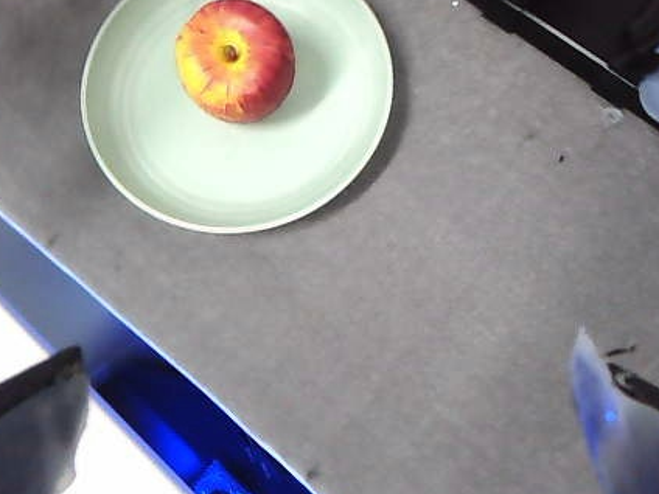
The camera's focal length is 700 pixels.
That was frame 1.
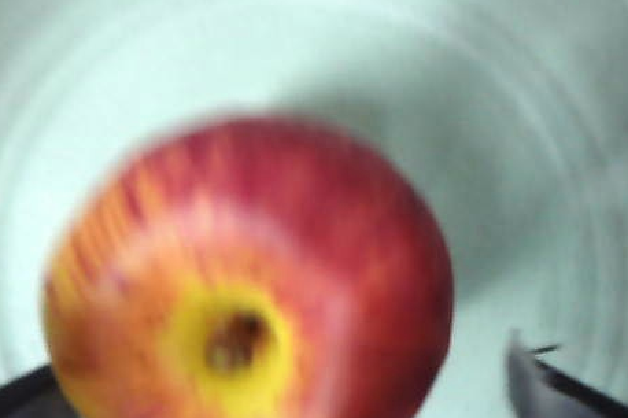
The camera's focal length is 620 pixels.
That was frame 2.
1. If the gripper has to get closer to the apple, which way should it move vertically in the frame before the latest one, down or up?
up
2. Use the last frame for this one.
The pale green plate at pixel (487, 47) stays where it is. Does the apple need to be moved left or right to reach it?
right
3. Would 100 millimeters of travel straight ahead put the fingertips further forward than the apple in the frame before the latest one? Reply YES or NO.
NO
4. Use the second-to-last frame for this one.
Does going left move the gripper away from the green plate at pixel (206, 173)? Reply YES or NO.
NO
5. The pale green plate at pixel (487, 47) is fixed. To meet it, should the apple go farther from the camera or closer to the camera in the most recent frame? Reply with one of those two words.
farther
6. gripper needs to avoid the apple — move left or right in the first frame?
right
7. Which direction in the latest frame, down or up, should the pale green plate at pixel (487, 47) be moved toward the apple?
down
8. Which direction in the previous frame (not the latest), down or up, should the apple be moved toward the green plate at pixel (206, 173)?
down
